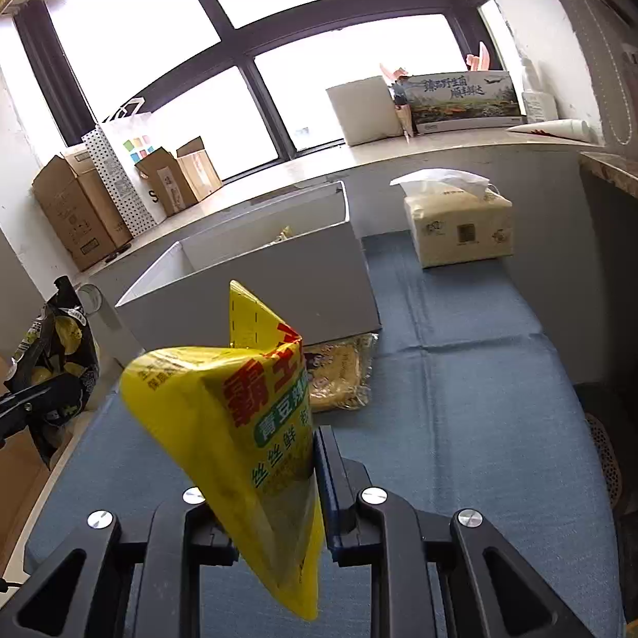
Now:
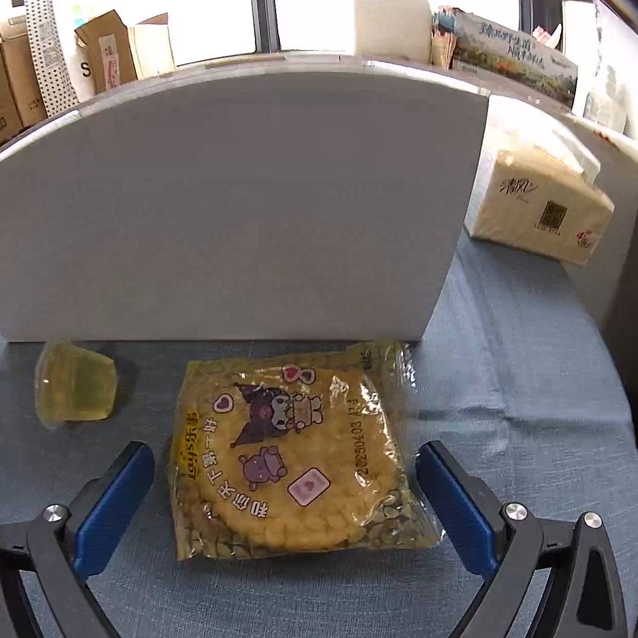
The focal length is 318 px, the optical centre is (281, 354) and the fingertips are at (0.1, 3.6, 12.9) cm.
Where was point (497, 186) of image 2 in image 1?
[421, 233]
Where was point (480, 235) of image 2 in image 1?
[427, 265]
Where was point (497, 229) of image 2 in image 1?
[435, 258]
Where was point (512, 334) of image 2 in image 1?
[437, 312]
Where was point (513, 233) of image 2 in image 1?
[445, 255]
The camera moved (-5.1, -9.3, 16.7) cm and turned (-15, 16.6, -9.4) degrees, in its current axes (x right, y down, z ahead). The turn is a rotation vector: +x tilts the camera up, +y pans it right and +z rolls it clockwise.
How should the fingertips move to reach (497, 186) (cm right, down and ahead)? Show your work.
In image 1: (421, 233)
Lens distortion: too large to triangulate
Depth by eye ≈ 16.0 cm
Right of the camera ≈ 15.1 cm
Down from the camera ≈ -11.8 cm
Offset = (right, down, depth) − fingertips = (15.1, -11.8, 16.0) − (0.1, 3.6, 12.9) = (15.0, -15.4, 3.1) cm
Between the fingers? no
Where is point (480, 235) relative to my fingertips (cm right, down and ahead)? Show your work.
In image 1: (427, 265)
Lens distortion: too large to triangulate
Depth by eye ≈ 19.9 cm
Right of the camera ≈ 15.5 cm
Down from the camera ≈ -9.2 cm
Offset = (right, down, depth) − fingertips = (15.5, -9.2, 19.9) − (0.1, 3.6, 12.9) = (15.4, -12.8, 7.0) cm
Between the fingers? no
